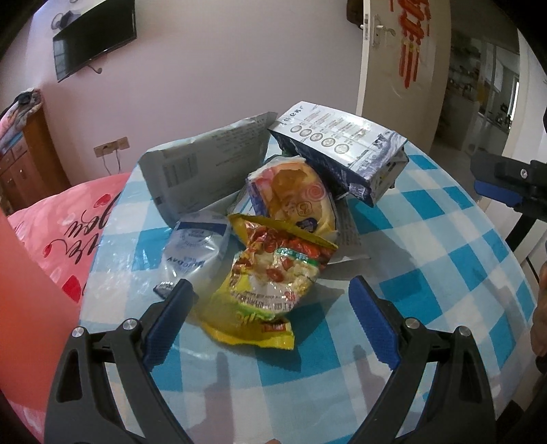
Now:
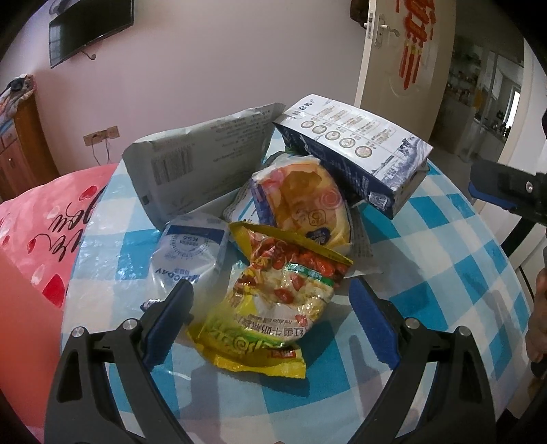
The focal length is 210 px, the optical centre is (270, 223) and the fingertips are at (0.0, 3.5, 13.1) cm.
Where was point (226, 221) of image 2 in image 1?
[228, 216]
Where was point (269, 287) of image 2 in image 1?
[262, 267]
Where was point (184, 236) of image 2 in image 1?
[192, 230]
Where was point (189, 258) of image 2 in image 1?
[196, 248]
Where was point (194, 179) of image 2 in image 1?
[200, 181]
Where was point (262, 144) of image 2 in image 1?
[259, 149]
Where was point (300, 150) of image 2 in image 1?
[293, 152]
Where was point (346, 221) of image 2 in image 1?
[330, 211]
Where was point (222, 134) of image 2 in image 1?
[222, 142]
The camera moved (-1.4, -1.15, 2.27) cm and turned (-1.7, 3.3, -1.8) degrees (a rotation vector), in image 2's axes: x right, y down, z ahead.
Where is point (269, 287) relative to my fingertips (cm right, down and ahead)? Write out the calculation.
In image 1: (262, 267)
Lens distortion: small
Without the rotation = (262, 267) rotated by (1.7, -3.3, 1.8) degrees = (249, 260)
Disparity in y = 260 - 287 = -27 px
Pixels from centre = 260 - 223 = 37 px
Depth = (focal length * move down - pixels from centre * move ahead) / disparity = (210 * (-1.15) - 37 * 2.27) / (-27) = (-241.5 - 83.99) / (-27) = -325.49 / (-27) = 12.1 cm
Right of the camera = (x - centre x) * depth / focal length = (269 - 270) * 12.1 / 210 = -0.1 cm
Down from the camera = (y - centre y) * depth / focal length = (287 - 223) * 12.1 / 210 = 3.7 cm
Offset = (right, down, depth) - fingertips = (-0.1, 3.7, 12.1) - (0.0, 3.5, 13.1) = (-0.1, 0.2, -1.0) cm
Would closing now pinch that exact spot? yes
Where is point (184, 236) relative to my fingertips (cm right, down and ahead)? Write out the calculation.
In image 1: (192, 230)
Lens distortion: small
Without the rotation = (192, 230) rotated by (1.7, -3.3, 1.8) degrees = (178, 221)
Disparity in y = 221 - 236 = -15 px
Pixels from centre = 221 - 223 = -2 px
Depth = (focal length * move down - pixels from centre * move ahead) / disparity = (210 * (-1.15) - (-2) * 2.27) / (-15) = (-241.5 - (-4.54)) / (-15) = -236.96 / (-15) = 15.8 cm
Right of the camera ≈ -6.8 cm
Down from the camera ≈ 1.0 cm
Offset = (right, down, depth) - fingertips = (-6.8, 1.0, 15.8) - (0.0, 3.5, 13.1) = (-6.8, -2.5, 2.7) cm
Would closing now pinch that exact spot? no
